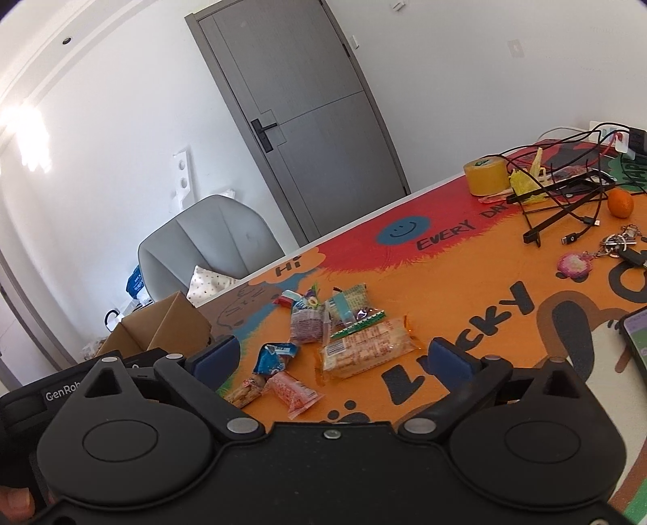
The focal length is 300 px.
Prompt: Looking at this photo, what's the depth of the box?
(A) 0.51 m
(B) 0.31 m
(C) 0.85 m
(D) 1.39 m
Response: B

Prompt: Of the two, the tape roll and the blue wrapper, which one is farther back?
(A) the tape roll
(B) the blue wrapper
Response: A

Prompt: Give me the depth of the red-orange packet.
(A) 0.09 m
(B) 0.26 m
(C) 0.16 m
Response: B

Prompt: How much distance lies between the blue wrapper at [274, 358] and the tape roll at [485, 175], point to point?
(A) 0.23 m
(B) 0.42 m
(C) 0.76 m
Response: B

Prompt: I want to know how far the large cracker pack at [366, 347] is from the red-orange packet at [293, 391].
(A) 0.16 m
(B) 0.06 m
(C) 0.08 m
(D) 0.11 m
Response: C

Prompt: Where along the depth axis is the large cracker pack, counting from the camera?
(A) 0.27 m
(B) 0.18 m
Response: A

